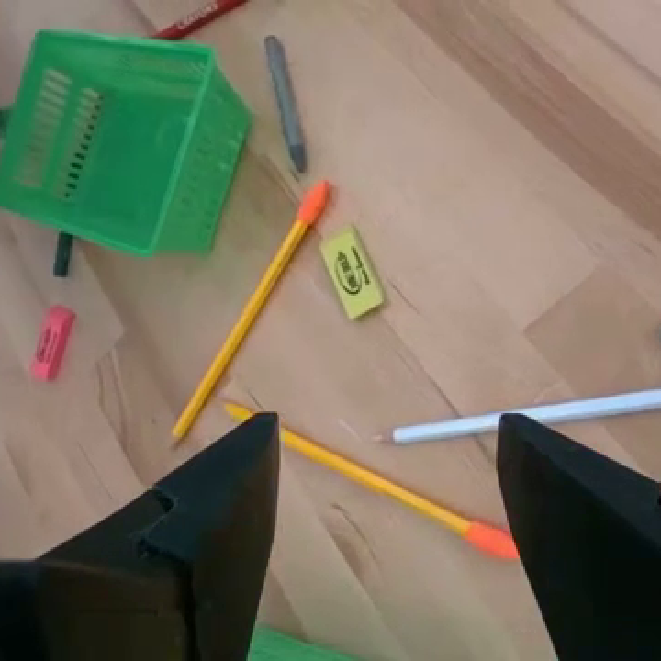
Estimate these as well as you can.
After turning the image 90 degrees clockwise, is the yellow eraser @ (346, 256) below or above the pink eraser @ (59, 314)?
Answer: below
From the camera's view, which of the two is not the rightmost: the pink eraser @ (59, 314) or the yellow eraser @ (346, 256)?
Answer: the pink eraser
